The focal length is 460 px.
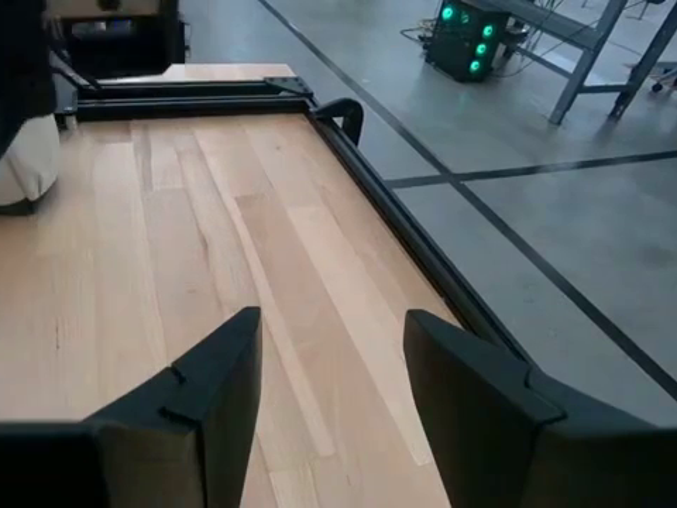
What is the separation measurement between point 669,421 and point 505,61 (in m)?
2.987

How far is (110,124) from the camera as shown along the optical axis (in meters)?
0.550

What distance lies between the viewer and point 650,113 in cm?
351.8

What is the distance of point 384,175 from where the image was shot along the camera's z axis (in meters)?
2.265

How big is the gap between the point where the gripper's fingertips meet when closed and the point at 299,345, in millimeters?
249

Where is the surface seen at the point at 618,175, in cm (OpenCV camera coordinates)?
(154.1, -43.4, 266.5)

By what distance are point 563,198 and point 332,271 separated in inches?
89.50

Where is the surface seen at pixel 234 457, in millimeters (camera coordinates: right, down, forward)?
(-18, 36, 79)

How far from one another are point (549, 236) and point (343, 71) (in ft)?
6.261

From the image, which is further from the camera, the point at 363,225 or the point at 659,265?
the point at 659,265

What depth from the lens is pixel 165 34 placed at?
0.149 m

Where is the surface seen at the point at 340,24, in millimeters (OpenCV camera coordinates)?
(13, -2048, 4074)

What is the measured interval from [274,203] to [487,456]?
1.407ft

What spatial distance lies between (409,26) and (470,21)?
3.624ft

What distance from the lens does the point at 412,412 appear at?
0.325 meters

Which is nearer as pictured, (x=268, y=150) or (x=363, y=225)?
(x=363, y=225)

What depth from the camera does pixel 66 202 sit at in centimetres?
42.6

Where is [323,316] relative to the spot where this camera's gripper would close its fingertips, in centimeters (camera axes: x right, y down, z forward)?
(-1.3, 3.4, 26.7)

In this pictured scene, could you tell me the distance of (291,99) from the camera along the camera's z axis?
650 millimetres

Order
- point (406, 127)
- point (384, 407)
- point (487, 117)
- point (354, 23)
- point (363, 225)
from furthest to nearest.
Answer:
point (354, 23), point (487, 117), point (406, 127), point (363, 225), point (384, 407)

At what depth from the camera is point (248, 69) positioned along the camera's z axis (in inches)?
28.67

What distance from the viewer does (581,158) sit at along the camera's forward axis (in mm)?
2770

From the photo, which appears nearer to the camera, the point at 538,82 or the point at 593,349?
the point at 593,349

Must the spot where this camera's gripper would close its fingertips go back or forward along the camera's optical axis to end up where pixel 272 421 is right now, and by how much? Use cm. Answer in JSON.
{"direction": "forward", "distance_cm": 19.0}

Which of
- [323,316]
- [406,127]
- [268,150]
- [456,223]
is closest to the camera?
[323,316]

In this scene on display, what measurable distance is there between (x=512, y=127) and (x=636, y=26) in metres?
2.082

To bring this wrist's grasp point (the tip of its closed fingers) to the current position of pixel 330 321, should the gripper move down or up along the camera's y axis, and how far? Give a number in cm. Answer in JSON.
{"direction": "down", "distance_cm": 3.7}
